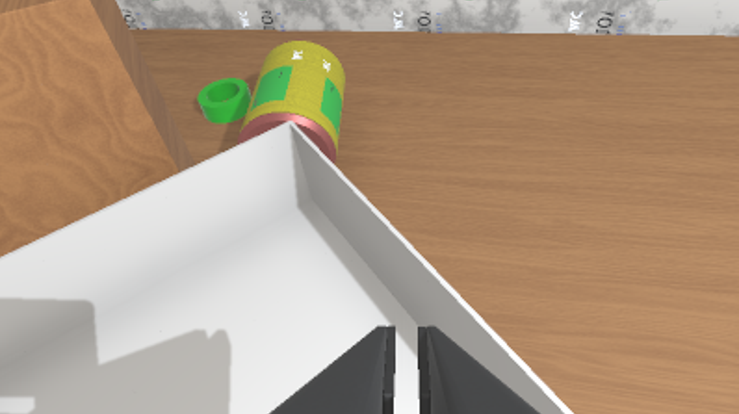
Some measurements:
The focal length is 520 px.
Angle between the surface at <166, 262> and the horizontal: 90°
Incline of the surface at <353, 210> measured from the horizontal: 90°
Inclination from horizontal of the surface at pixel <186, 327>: 0°
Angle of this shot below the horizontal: 47°
